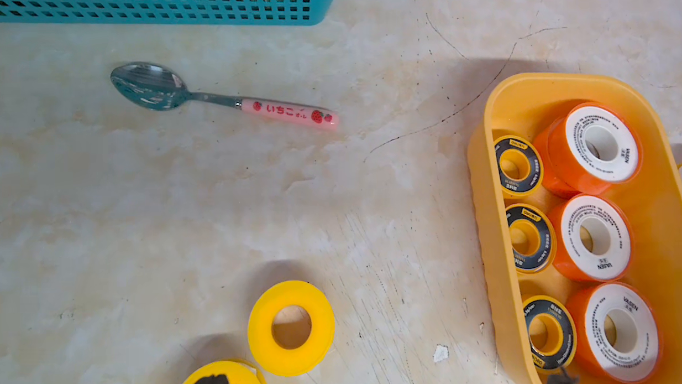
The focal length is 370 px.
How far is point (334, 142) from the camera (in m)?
0.318
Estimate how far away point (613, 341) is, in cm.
30.7
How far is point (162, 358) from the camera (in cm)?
25.0
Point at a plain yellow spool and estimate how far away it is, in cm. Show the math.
Pixel: (287, 362)
Endpoints: (248, 328), (334, 328)
Size in the image = 334 − 248 = 86 px
Physical size ≈ 5.6 cm
Distance = focal length × physical size ÷ size in the image = 370 × 5.6 ÷ 86 = 24.1 cm
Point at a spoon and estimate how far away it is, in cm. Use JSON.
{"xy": [143, 81], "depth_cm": 28.5}
